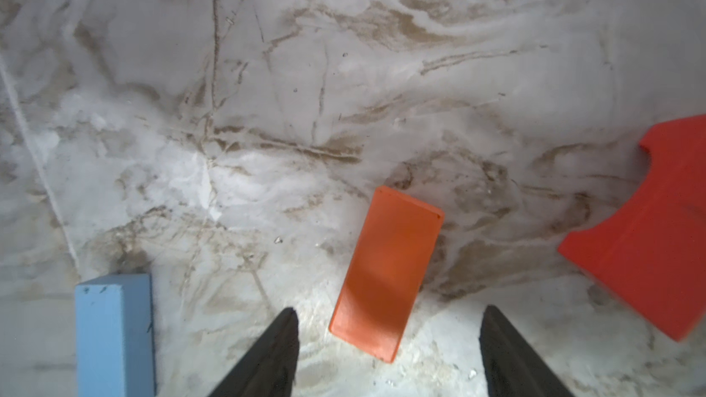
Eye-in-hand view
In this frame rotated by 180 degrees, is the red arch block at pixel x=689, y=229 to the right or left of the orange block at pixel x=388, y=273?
left
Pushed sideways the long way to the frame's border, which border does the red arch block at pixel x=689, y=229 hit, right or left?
left
